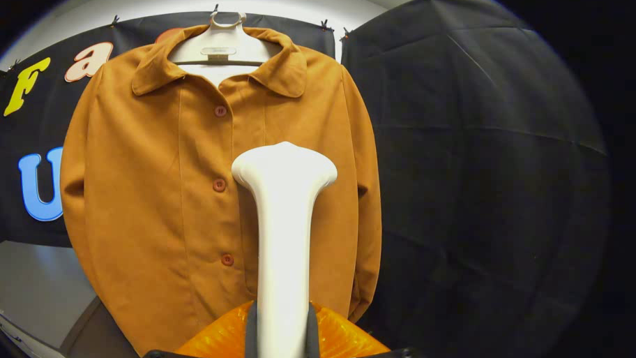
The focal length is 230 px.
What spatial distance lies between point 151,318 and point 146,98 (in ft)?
1.081

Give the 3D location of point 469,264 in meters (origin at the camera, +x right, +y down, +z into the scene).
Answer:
(0.429, 0.241, 0.482)

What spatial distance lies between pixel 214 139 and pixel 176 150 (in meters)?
0.047

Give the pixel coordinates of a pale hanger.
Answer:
(220, 43)

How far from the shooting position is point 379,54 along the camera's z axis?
83.2 cm

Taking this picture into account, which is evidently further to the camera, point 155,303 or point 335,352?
point 155,303

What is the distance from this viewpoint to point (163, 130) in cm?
22.1

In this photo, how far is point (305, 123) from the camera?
0.979ft

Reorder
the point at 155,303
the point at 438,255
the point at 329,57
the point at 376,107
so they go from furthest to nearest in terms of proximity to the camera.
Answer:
the point at 376,107
the point at 438,255
the point at 329,57
the point at 155,303

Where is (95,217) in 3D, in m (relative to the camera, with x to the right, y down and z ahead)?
(-0.266, 0.043, 0.173)

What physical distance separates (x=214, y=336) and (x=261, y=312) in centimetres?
3.3

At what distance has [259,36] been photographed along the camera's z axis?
0.297m

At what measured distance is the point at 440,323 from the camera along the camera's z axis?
49.3 centimetres

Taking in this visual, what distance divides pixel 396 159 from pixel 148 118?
0.747 m

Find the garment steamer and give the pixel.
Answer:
(283, 245)

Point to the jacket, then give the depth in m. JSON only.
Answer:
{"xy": [167, 211], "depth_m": 0.217}

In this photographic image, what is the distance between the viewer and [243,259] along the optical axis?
9.72 inches

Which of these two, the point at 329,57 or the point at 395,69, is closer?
the point at 329,57

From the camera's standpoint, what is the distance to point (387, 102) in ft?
2.701

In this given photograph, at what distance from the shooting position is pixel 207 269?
0.757ft
